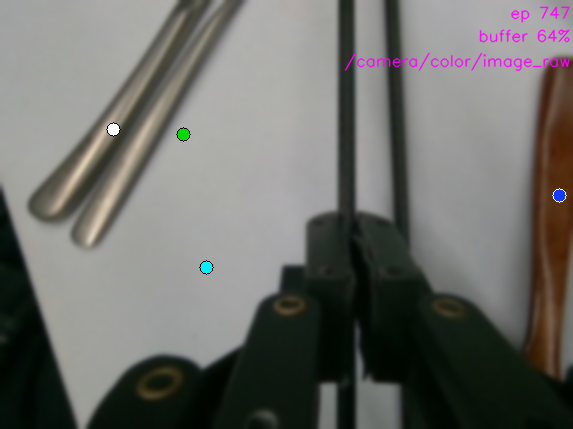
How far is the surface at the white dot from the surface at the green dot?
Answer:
30 millimetres
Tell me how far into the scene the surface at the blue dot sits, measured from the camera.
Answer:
118 millimetres
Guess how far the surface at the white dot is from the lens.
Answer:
167 millimetres
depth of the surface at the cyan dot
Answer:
146 millimetres
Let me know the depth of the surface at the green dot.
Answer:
165 millimetres
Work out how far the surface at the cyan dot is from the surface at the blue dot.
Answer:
122 millimetres
